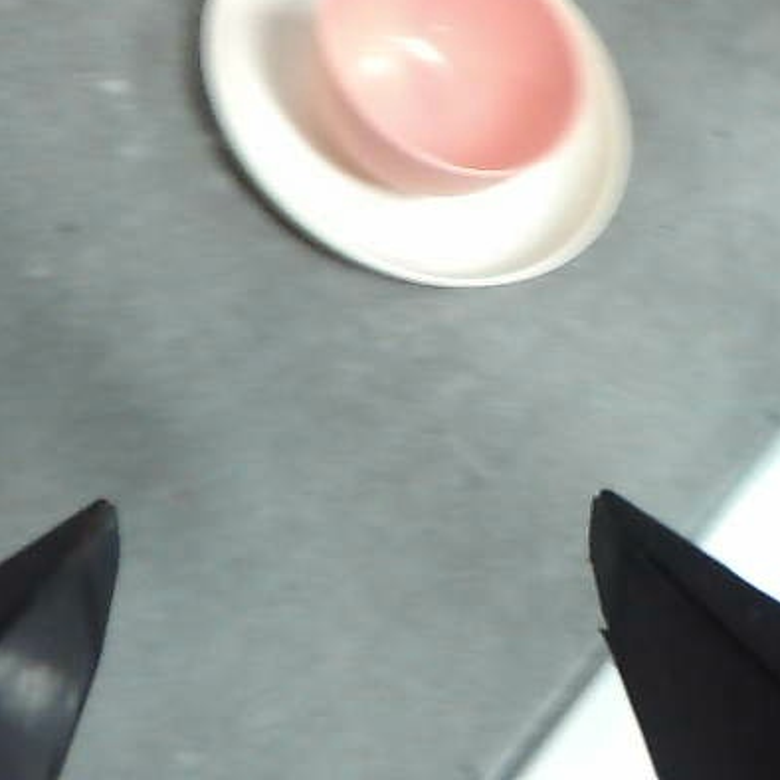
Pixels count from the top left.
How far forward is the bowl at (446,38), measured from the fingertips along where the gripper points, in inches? 13.3 in.
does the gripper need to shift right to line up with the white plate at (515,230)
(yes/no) Yes.
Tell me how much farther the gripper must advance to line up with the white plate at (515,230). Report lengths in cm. 30.0 cm.
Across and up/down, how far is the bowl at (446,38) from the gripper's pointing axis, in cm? 4.1 cm to the right, then 4.1 cm up.
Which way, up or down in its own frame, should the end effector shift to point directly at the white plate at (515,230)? Down.
